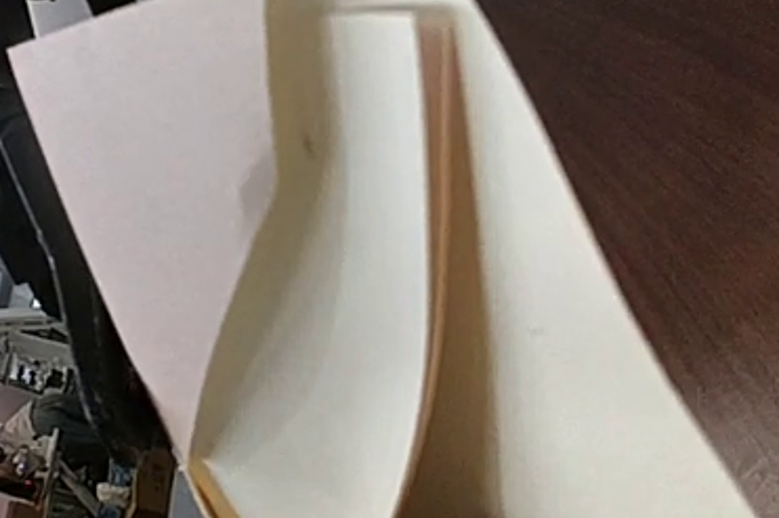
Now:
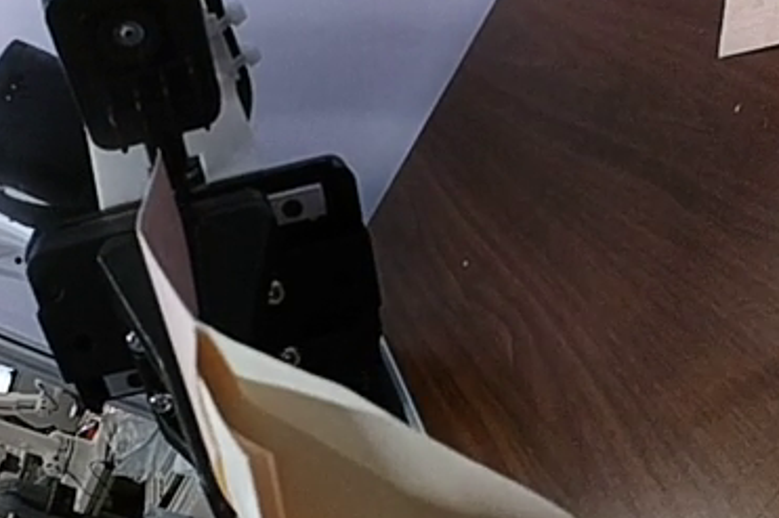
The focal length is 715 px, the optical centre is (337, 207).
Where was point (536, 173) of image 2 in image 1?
[559, 43]
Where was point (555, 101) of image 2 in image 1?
out of view
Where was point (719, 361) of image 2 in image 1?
[765, 244]
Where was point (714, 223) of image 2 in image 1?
[756, 89]
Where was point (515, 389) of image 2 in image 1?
hidden
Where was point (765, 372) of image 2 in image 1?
out of view
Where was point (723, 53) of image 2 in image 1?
out of view
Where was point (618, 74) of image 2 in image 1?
out of view
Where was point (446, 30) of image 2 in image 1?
out of view
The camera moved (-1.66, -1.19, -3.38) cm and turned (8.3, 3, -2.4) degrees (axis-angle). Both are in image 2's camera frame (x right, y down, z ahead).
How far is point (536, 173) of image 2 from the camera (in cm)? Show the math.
Same point in image 1: (559, 43)
Lens distortion: too large to triangulate
Depth ≈ 49.4 cm
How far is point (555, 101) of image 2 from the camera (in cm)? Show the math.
Same point in image 1: out of view, so can't triangulate
Depth ≈ 50.7 cm
